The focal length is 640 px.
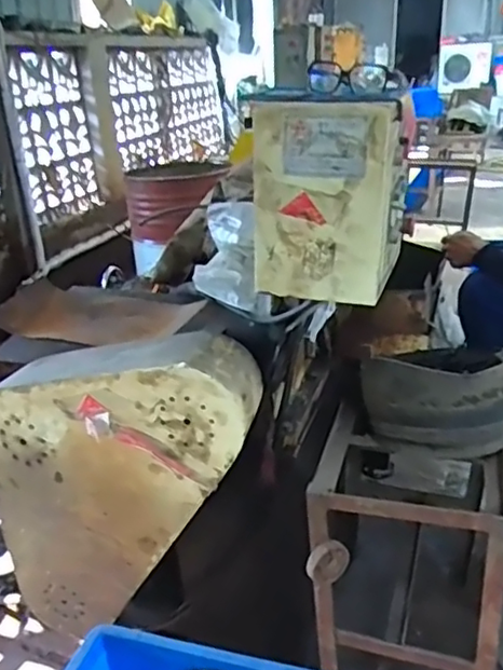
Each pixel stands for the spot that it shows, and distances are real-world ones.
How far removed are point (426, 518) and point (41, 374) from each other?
772 millimetres

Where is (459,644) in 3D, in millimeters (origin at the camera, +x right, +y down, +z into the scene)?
(552, 822, 1667)

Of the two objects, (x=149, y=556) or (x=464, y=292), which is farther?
(x=464, y=292)

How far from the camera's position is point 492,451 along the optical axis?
132.4cm

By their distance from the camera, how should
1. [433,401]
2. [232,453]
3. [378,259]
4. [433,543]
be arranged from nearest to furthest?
[378,259] → [232,453] → [433,401] → [433,543]

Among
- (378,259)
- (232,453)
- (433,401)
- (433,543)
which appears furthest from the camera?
(433,543)

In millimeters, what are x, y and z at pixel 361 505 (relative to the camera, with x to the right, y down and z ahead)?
(211, 329, 1224)

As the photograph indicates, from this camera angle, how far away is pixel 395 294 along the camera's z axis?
1585 mm

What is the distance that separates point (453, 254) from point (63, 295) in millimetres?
1014

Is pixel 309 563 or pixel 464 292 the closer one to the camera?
pixel 309 563

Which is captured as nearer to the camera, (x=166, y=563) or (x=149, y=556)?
(x=149, y=556)

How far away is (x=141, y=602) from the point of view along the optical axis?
4.849ft

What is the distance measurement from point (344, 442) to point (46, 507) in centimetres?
65.5

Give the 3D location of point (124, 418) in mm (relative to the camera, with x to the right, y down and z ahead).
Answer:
(-234, 153, 1177)

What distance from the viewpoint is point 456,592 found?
173.8 centimetres

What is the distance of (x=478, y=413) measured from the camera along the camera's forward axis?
124.9 cm

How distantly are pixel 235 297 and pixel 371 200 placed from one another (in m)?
0.421

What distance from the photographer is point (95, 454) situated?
1.224 metres

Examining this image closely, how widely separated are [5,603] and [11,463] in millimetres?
664

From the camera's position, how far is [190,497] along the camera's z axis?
3.949 feet

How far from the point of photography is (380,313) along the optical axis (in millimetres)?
1597

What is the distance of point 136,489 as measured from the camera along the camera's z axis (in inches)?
49.26

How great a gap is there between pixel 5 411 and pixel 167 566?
54.0 cm
